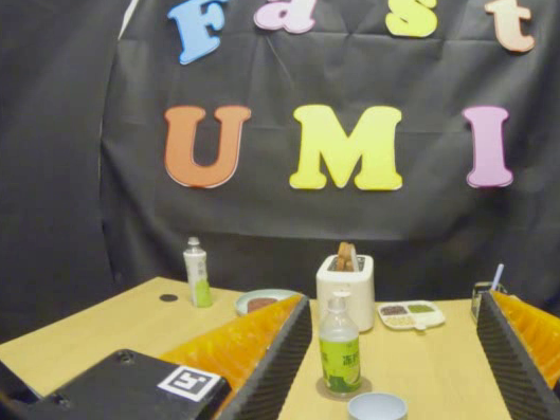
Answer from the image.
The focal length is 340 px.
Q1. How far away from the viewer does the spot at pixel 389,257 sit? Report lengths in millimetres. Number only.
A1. 1004

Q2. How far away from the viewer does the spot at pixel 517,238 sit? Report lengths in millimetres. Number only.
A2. 930

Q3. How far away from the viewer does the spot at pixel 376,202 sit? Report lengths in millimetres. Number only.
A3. 1008

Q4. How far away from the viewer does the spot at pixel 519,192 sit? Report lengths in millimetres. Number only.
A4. 917

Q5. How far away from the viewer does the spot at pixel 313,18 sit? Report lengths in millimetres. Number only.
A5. 1028

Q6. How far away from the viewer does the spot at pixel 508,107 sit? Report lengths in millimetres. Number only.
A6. 890

